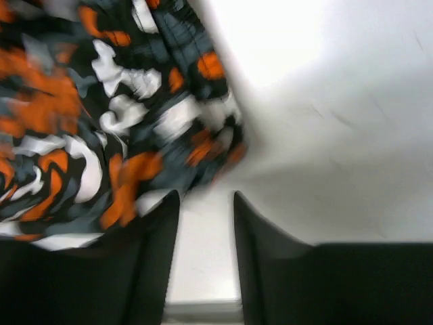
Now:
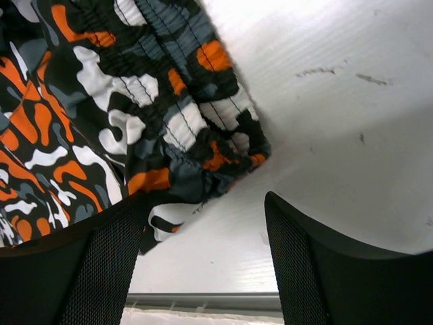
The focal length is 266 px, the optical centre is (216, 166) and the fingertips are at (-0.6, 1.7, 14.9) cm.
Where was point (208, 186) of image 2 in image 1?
[191, 178]
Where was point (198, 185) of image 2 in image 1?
[184, 175]
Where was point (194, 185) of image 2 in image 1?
[180, 174]
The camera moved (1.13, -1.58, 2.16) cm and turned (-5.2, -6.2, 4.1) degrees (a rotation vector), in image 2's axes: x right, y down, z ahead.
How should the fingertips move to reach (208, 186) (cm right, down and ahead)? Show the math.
Same point in image 1: (191, 178)
Lens distortion: small
With the camera's turn undone = (191, 178) rotated by (5.2, 6.2, -4.1) degrees = (220, 155)
Shift in y = 155 - 186 = -31 px
Pixels from centre = 155 - 166 = -11 px
Depth = (focal length * move down - pixels from centre * move ahead) / shift = (266 * (-1.58) - (-11) * 2.16) / (-31) = (-420.28 - (-23.76)) / (-31) = -396.52 / (-31) = 12.8 cm
Right of the camera = (x - centre x) * depth / focal length = (208 - 216) * 12.8 / 266 = -0.4 cm
Down from the camera = (y - centre y) * depth / focal length = (186 - 166) * 12.8 / 266 = 1.0 cm
Offset = (right, down, depth) - fingertips = (-0.4, 1.0, 12.8) - (-0.6, 1.7, 14.9) = (0.2, -0.7, -2.1) cm
Between the fingers? no
